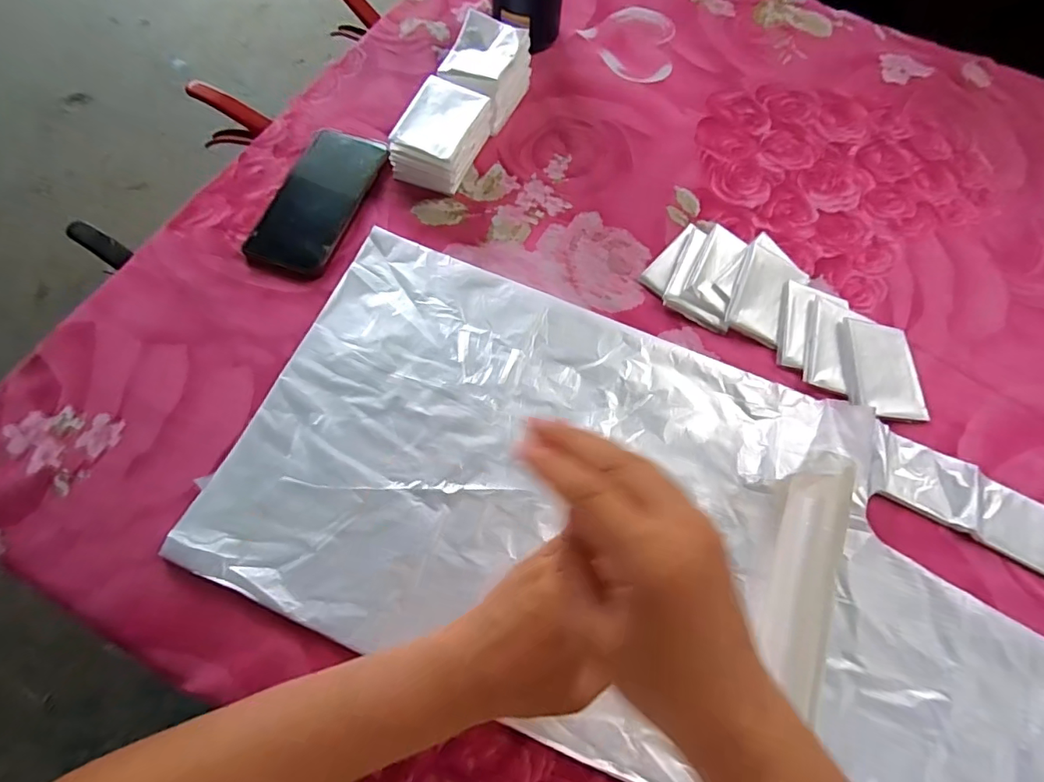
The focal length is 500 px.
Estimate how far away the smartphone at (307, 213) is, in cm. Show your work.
Edges: (353, 136), (275, 270)
Real size across the line of sight ≈ 14.5 cm
Size in pixels = sqrt((353 - 275)^2 + (270 - 136)^2) = 155 px
Distance from the camera = focal length * real size / size in pixels = 500 * 14.5 / 155 = 46.8 cm
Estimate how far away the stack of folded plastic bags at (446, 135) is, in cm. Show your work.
Edges: (469, 89), (411, 185)
Real size across the line of sight ≈ 10.6 cm
Size in pixels = sqrt((469 - 411)^2 + (185 - 89)^2) = 112 px
Distance from the camera = focal length * real size / size in pixels = 500 * 10.6 / 112 = 47.3 cm
